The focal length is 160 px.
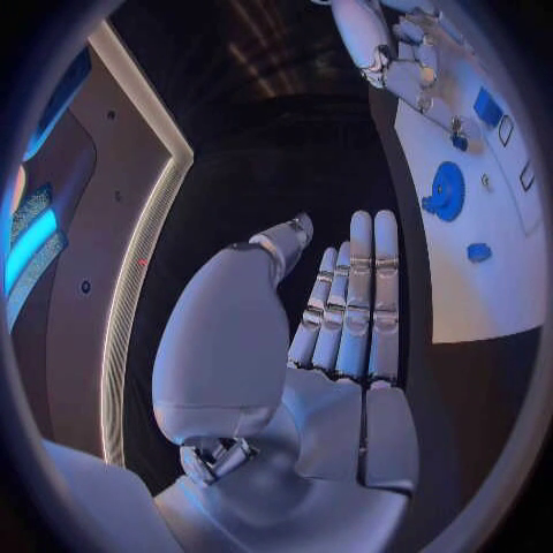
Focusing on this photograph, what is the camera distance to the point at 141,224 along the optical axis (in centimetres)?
91.9
